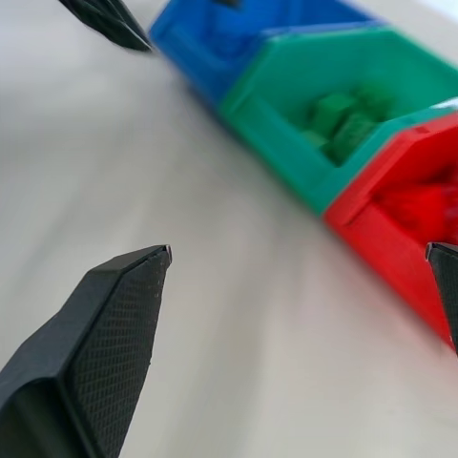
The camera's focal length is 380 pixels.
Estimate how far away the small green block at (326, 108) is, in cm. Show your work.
Real size ~ 2.4 cm
Endpoints: (318, 101), (341, 120)
Size in the image = sqrt((341 - 318)**2 + (120 - 101)**2) = 30 px
Depth = focal length * real size / size in the image = 380 * 2.4 / 30 = 30.4 cm
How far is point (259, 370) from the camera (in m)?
0.191
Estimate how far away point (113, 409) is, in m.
0.068
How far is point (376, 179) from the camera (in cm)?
21.3
